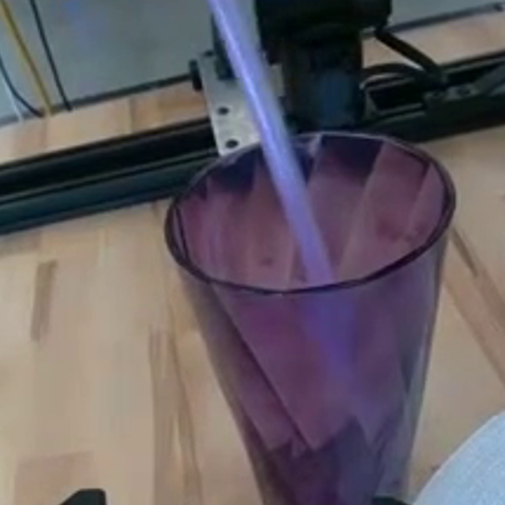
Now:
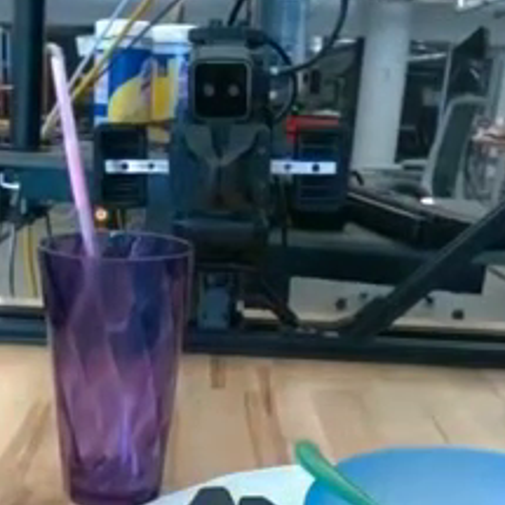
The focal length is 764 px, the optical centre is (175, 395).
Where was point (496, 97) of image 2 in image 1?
out of view
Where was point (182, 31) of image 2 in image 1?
out of view
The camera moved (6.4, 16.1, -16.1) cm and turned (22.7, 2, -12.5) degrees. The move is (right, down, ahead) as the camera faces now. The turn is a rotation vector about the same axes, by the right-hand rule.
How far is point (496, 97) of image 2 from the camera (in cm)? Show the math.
In image 1: out of view, so can't triangulate
Depth by eye ~ 316.6 cm
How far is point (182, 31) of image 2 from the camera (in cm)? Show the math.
In image 1: out of view, so can't triangulate
Depth by eye ~ 52.6 cm
